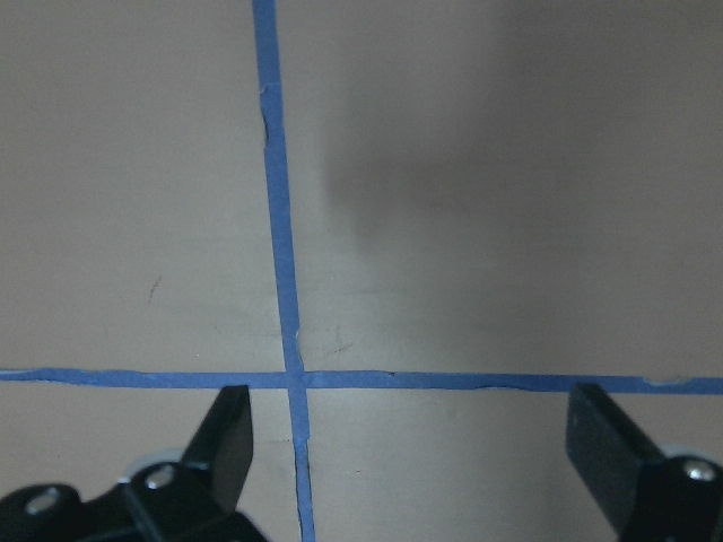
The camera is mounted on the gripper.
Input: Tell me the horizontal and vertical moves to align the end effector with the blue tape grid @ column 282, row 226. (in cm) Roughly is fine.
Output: left 6, up 4
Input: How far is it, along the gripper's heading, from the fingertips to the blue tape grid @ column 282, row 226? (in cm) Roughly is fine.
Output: 10
